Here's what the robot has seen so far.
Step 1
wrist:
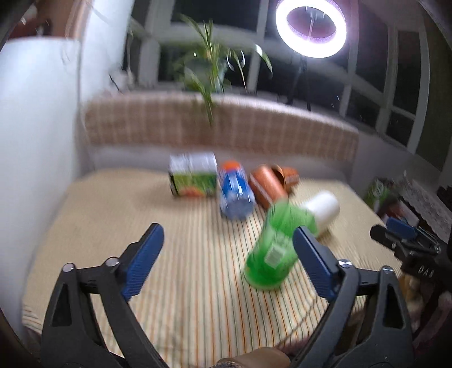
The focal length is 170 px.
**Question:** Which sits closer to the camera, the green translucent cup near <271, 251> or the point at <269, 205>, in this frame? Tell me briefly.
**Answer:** The green translucent cup near <271, 251>, it seems.

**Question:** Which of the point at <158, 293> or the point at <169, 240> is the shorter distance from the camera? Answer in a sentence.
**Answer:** The point at <158, 293> is closest.

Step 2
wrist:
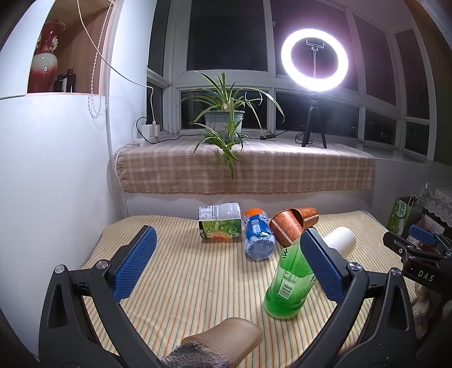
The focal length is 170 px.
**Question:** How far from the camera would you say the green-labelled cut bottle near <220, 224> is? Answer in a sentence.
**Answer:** I'd estimate 36.9 cm.

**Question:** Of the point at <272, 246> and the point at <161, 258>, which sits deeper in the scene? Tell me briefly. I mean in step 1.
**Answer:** The point at <161, 258>, I'd say.

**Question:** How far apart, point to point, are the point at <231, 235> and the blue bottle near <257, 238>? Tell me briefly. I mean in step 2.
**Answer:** About 8.3 cm apart.

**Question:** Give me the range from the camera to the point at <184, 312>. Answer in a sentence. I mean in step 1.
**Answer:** It's roughly 16.5 cm from the lens.

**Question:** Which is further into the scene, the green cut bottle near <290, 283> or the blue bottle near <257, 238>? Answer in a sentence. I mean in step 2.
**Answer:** The farther one is the blue bottle.

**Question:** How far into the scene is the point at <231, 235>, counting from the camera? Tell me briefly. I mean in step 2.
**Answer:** Around 38.0 cm.

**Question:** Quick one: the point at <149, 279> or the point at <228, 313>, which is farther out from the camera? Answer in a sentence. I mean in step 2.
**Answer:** That would be the point at <149, 279>.

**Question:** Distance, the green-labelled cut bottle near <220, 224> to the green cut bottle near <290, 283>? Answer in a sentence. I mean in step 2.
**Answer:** They're about 22.0 cm apart.

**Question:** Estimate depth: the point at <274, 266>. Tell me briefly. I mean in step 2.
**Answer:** Maybe 31.4 cm.

